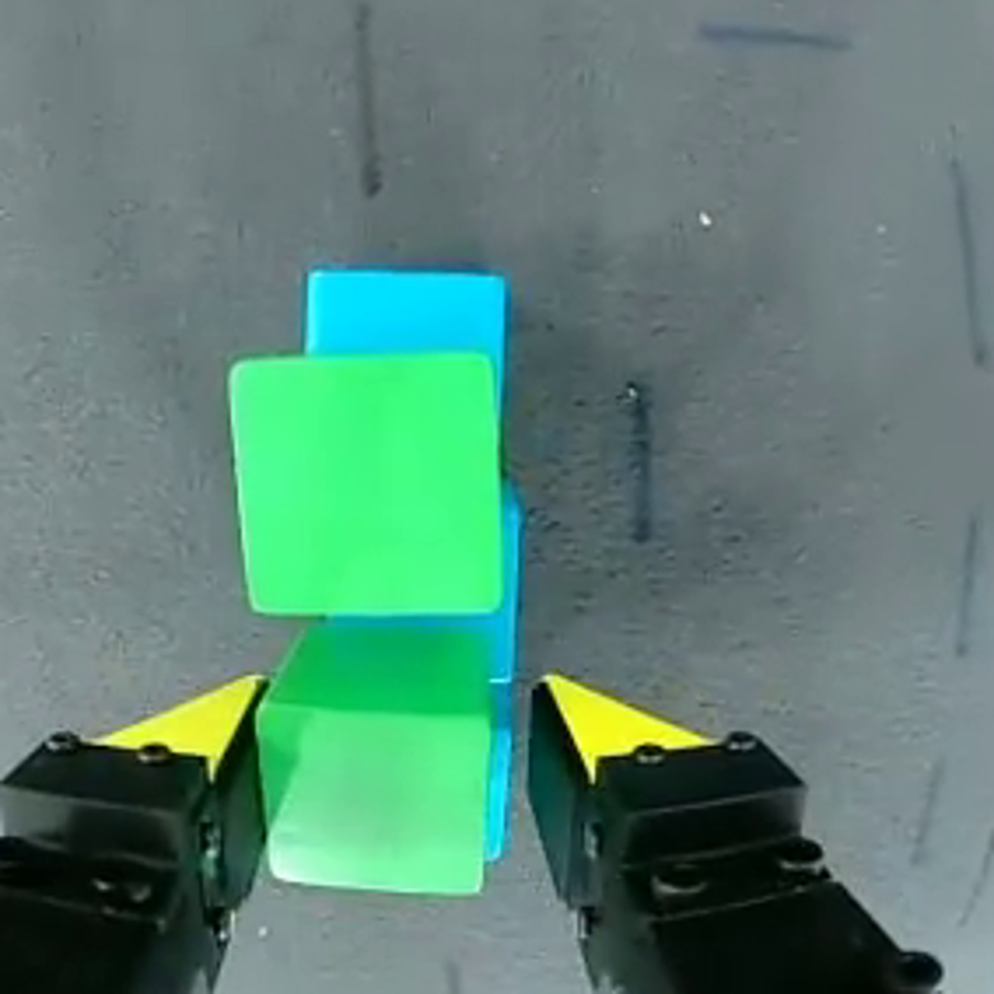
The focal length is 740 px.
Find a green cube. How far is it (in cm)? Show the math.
Pixel: (362, 453)
Edges: (239, 484), (498, 484)
Size in the image = 498 − 239 = 259 px
Real size ≈ 2.9 cm
Distance = focal length × real size ÷ size in the image = 740 × 2.9 ÷ 259 = 8.3 cm
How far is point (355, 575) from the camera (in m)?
0.082
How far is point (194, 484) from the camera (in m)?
0.142
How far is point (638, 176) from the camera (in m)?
0.131
